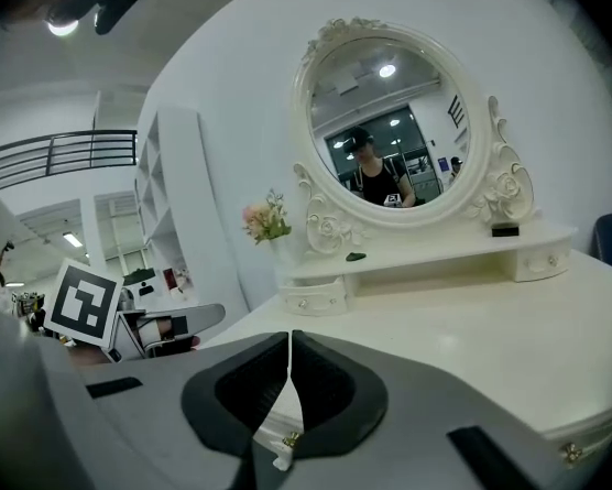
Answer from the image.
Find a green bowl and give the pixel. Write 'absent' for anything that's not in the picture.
absent
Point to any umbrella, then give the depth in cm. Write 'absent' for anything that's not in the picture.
absent
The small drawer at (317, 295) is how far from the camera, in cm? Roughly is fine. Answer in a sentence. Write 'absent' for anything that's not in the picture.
That's 36 centimetres.
